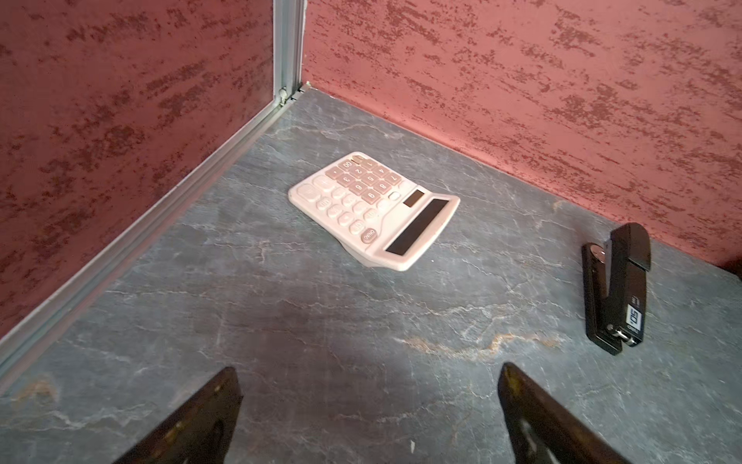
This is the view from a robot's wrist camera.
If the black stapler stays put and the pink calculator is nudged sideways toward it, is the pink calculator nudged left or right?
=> right
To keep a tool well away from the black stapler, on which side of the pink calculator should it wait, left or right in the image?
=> left
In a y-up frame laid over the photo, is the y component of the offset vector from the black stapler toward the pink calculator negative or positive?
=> positive
